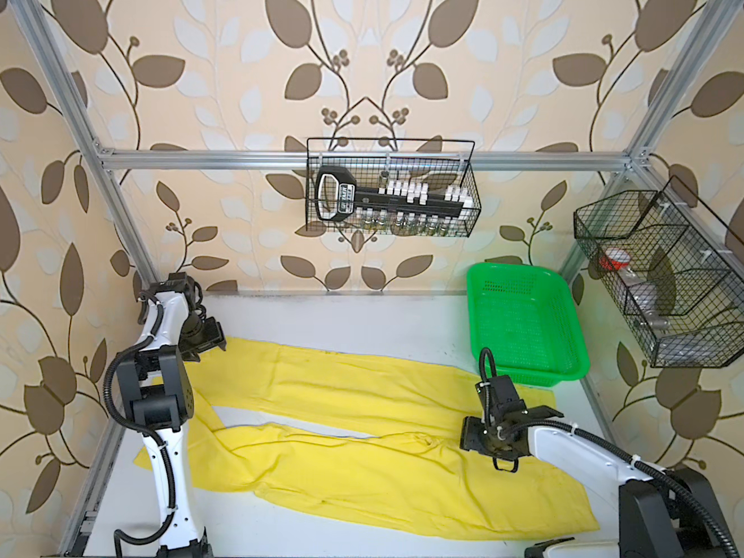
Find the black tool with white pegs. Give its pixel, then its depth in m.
(338, 197), 0.861 m
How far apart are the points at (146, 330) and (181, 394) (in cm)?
13.5
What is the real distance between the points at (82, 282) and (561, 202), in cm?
114.9
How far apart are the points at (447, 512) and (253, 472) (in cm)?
41.0
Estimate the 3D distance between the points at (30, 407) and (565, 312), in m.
1.21
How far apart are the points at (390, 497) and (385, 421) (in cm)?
16.9
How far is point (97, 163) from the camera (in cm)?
93.1
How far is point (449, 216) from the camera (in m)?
0.87
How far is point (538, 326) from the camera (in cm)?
115.0
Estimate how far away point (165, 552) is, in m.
0.66
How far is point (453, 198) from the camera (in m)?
0.84
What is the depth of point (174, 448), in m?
0.65
